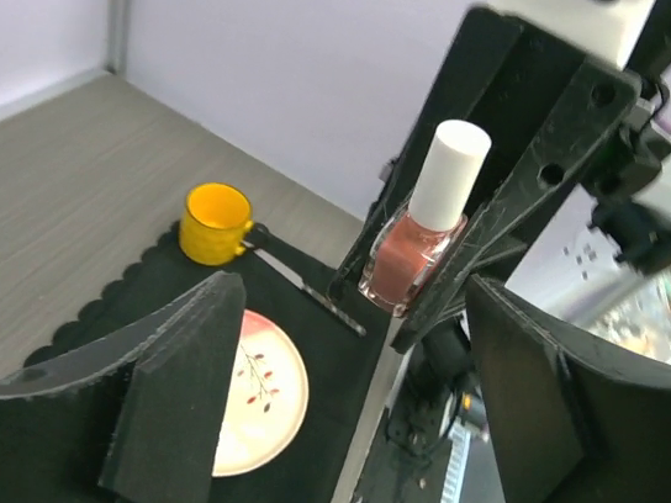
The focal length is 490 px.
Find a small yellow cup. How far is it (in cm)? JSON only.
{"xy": [217, 222], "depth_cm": 67.6}
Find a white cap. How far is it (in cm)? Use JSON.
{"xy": [460, 144], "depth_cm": 13.0}
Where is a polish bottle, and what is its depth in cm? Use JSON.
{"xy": [408, 247], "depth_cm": 15.3}
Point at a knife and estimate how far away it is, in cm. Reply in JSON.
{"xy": [274, 264], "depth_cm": 73.2}
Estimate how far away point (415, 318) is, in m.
0.158
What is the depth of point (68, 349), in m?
0.537
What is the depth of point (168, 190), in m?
0.758
